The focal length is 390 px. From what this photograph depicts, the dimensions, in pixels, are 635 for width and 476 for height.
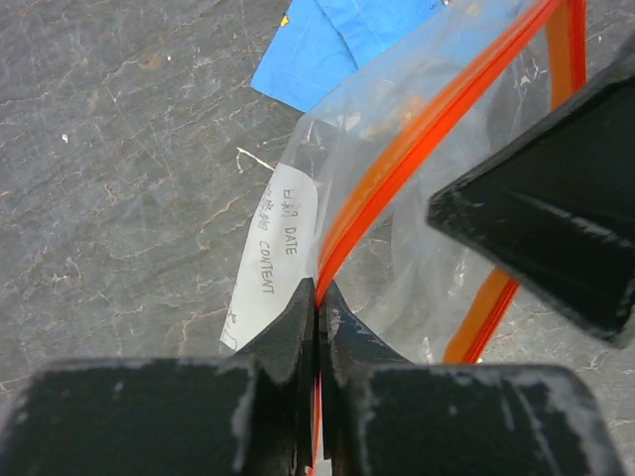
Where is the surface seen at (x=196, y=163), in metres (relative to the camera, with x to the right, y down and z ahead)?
(-0.123, -0.072, 0.375)

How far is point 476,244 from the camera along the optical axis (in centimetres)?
13.3

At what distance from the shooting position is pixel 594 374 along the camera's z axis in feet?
0.980

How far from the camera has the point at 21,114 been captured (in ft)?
1.388

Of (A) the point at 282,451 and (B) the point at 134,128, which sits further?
(B) the point at 134,128

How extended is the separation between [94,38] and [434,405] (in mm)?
504

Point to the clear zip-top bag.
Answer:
(417,188)

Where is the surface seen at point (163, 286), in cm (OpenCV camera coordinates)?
(-15.8, 4.8, 37.9)

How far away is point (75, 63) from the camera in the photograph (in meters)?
0.409

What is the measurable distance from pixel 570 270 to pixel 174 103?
0.378 metres

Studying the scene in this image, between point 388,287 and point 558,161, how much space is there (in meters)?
0.228

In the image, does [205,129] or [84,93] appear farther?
[84,93]

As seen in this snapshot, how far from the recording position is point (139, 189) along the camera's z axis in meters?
0.388

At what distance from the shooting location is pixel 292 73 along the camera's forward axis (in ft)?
1.166

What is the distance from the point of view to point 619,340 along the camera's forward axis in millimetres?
90

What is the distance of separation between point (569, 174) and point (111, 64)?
44.4cm

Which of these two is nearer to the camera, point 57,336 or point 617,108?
point 617,108

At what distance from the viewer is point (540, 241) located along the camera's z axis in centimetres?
11.4
